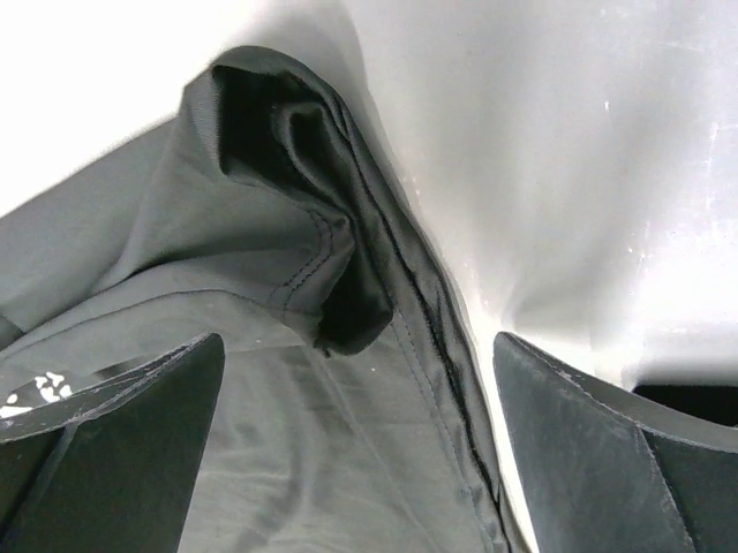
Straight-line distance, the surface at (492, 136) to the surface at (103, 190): 16 centimetres.
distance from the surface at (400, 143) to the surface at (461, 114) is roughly 2 centimetres
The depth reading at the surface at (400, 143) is 14 centimetres.
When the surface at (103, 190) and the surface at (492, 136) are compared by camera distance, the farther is the surface at (103, 190).
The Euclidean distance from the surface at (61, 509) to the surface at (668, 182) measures 15 centimetres.
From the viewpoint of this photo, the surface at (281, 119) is 14 centimetres away.
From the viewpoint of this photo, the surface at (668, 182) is 12 centimetres away.
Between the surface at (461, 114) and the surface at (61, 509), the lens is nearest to the surface at (61, 509).
